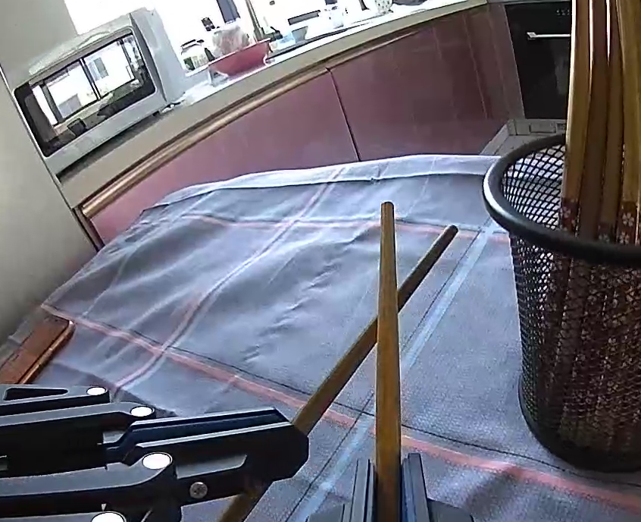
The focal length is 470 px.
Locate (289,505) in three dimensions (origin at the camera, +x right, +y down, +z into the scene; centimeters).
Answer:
(-1.5, 9.7, 16.9)

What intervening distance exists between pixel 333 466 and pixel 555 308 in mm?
113

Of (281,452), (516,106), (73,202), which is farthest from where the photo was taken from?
(516,106)

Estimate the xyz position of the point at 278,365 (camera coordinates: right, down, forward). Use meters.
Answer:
(-0.023, 0.055, 0.243)

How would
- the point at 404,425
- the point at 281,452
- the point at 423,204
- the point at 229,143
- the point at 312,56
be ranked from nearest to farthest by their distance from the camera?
the point at 281,452
the point at 404,425
the point at 423,204
the point at 229,143
the point at 312,56

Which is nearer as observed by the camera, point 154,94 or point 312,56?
point 154,94

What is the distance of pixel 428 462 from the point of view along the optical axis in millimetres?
163

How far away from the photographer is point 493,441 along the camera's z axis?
16.0cm

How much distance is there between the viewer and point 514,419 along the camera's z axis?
0.542ft

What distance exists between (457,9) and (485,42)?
0.350 meters

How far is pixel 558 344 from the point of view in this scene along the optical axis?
122mm

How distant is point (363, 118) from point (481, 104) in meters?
1.013

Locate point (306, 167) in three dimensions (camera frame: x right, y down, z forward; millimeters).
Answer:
(-36, -221, 1084)

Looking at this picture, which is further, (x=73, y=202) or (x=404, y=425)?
(x=73, y=202)

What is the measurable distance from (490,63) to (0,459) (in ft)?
7.760

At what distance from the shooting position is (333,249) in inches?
12.64

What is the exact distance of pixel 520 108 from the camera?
215.2 cm

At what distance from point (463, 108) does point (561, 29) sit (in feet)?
2.284

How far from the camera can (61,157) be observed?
82.1 centimetres

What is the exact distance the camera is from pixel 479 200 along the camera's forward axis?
310 millimetres

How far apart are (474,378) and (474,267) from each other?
84mm

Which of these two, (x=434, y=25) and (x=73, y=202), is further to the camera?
(x=434, y=25)

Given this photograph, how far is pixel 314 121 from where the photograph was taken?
1.097 meters
